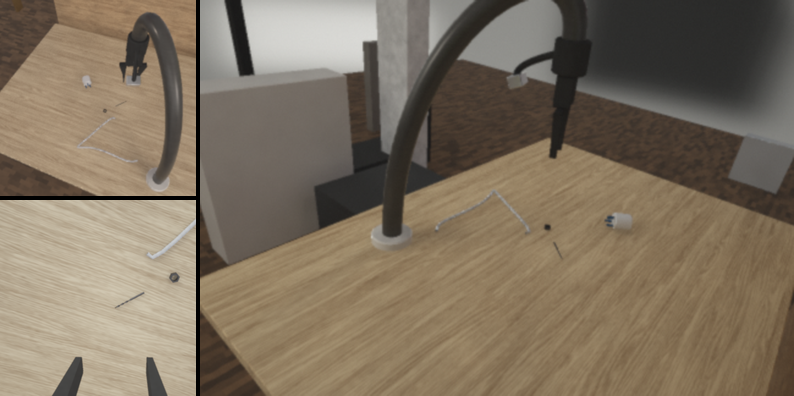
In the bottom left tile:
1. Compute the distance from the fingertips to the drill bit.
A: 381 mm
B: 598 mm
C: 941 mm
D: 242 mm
D
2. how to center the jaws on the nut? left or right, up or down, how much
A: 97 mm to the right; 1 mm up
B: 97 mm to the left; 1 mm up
A
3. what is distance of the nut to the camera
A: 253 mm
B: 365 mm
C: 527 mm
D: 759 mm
B
